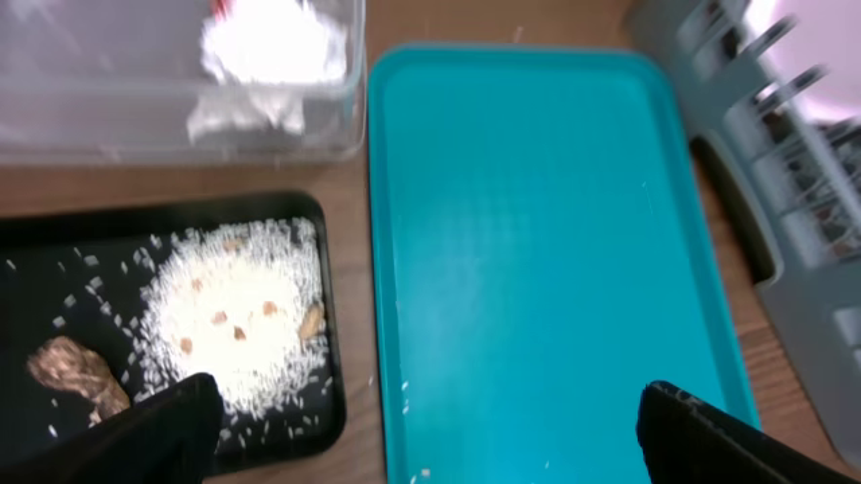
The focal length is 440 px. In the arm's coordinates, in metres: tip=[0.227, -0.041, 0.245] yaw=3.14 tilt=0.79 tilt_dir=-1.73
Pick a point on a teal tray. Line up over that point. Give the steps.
Teal tray: pixel (552, 304)
Where the gripper would land: (378, 392)
Offset right in the picture ≈ 0.143 m
Offset up in the picture ≈ 0.070 m
Picture right, in the arm's axes = (cos(yaw), sin(yaw)) = (cos(3.14), sin(3.14)) = (-1.000, 0.002)
Picture up, in the arm's axes = (-sin(yaw), cos(yaw)) = (-0.002, -1.000)
Move = offset right × picture right + offset up × picture up = 0.143 × (-1.000, 0.002) + 0.070 × (-0.002, -1.000) = (-0.143, -0.070) m
Target = tip + move = (0.227, -0.041) + (-0.143, -0.070) = (0.084, -0.111) m
Distance to move = √((-0.143)² + (-0.070)²) = 0.159 m
Already lined up (within 0.02 m)? 0.159 ≥ 0.02, so no
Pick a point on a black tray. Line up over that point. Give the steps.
Black tray: pixel (41, 241)
Where the gripper would land: (378, 392)
Offset right in the picture ≈ -0.250 m
Offset up in the picture ≈ 0.102 m
Picture right, in the arm's axes = (cos(yaw), sin(yaw)) = (cos(3.14), sin(3.14)) = (-1.000, 0.002)
Picture up, in the arm's axes = (-sin(yaw), cos(yaw)) = (-0.002, -1.000)
Move = offset right × picture right + offset up × picture up = -0.250 × (-1.000, 0.002) + 0.102 × (-0.002, -1.000) = (0.250, -0.102) m
Target = tip + move = (0.227, -0.041) + (0.250, -0.102) = (0.477, -0.143) m
Distance to move = √(0.250² + (-0.102)²) = 0.270 m
Already lined up (within 0.02 m)? 0.270 ≥ 0.02, so no
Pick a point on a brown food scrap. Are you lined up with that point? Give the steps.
Brown food scrap: pixel (310, 328)
Where the gripper would land: (378, 392)
Offset right in the picture ≈ -0.054 m
Offset up in the picture ≈ 0.045 m
Picture right, in the arm's axes = (cos(yaw), sin(yaw)) = (cos(3.14), sin(3.14)) = (-1.000, 0.002)
Picture up, in the arm's axes = (-sin(yaw), cos(yaw)) = (-0.002, -1.000)
Move = offset right × picture right + offset up × picture up = -0.054 × (-1.000, 0.002) + 0.045 × (-0.002, -1.000) = (0.054, -0.045) m
Target = tip + move = (0.227, -0.041) + (0.054, -0.045) = (0.281, -0.086) m
Distance to move = √(0.054² + (-0.045)²) = 0.070 m
Lined up (within 0.02 m)? 0.070 ≥ 0.02, so no
